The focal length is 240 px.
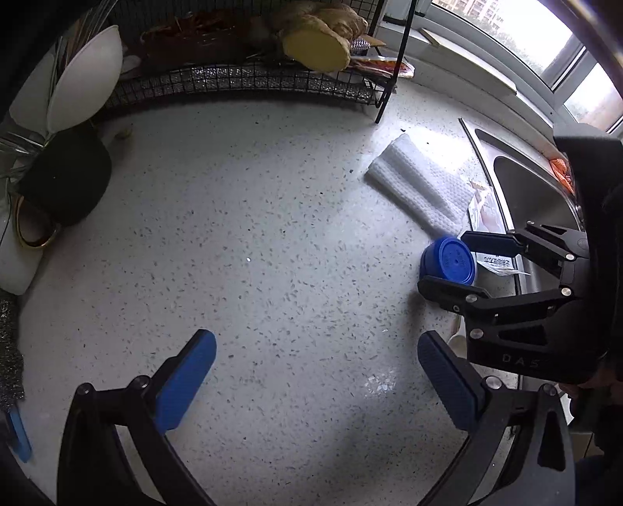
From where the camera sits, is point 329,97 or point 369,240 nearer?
point 369,240

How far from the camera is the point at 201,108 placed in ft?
0.59

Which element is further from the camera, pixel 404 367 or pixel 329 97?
pixel 329 97

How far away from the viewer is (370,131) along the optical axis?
197 mm

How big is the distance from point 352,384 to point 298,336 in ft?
0.15

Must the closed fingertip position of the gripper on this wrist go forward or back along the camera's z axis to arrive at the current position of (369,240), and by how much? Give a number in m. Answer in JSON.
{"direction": "forward", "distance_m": 0.029}

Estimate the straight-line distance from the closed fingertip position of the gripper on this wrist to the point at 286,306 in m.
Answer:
0.02

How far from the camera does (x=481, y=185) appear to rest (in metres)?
0.20

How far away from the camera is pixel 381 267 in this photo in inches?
6.11

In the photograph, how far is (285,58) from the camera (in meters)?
0.15

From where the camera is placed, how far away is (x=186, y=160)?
0.16 metres

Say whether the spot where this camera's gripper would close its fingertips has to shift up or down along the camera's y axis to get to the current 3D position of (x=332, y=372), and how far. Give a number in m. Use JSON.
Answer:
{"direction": "down", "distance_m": 0.031}

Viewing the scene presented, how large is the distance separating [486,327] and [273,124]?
21.2 cm

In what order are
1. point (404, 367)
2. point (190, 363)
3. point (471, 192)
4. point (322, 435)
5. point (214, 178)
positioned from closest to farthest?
point (190, 363)
point (322, 435)
point (404, 367)
point (214, 178)
point (471, 192)

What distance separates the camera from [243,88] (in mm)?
168

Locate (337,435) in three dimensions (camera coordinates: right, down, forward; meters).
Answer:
(0.013, 0.107, 0.117)

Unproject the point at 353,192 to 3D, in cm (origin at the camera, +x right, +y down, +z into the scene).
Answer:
(2.9, -5.1, 17.1)

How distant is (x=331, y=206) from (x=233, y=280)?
0.274 feet

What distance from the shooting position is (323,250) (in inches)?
6.01

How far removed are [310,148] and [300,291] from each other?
11.7 cm

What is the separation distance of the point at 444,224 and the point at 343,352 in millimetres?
121

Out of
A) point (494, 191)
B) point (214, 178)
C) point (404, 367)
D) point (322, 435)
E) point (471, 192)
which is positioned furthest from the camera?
point (494, 191)

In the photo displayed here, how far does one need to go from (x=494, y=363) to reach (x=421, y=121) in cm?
25.9

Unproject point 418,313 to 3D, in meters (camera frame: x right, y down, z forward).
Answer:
(0.071, 0.036, 0.149)

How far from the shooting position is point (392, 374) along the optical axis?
134 mm

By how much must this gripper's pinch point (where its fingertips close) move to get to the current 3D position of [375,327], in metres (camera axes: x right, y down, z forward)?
(0.038, 0.007, 0.011)

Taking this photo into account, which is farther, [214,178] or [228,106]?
[228,106]
